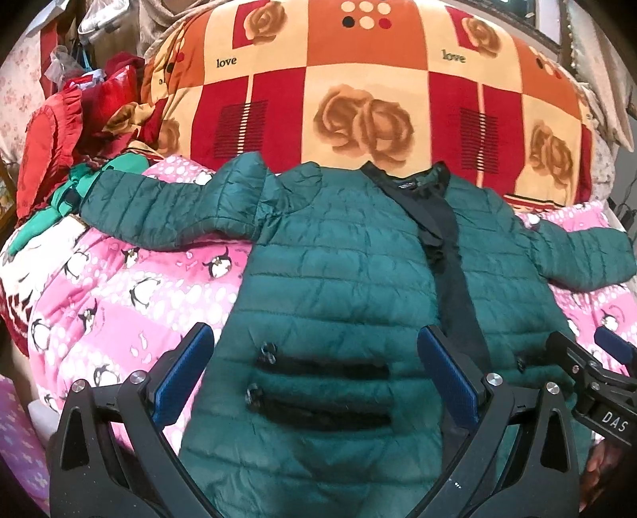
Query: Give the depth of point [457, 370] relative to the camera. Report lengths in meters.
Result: ~0.074 m
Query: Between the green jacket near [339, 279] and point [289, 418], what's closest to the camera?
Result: point [289, 418]
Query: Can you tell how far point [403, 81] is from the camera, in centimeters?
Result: ~38.3 cm
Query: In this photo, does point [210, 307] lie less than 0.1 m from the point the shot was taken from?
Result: no
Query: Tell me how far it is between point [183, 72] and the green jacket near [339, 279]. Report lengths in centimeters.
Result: ~65.1 cm
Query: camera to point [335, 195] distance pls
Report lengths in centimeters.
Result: ~37.3 cm
